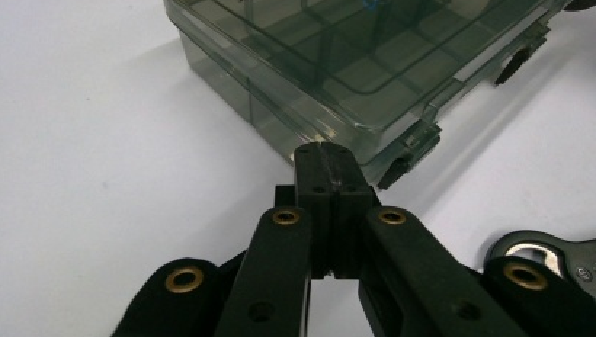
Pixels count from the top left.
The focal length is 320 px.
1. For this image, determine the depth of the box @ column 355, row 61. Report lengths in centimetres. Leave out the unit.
20.2
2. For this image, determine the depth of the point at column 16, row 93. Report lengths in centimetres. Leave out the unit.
16.9
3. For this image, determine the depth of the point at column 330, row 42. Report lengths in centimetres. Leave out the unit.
21.0
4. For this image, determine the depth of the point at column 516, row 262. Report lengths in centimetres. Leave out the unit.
6.4
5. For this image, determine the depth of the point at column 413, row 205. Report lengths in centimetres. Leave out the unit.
15.3
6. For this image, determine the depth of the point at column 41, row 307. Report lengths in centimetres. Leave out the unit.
11.8
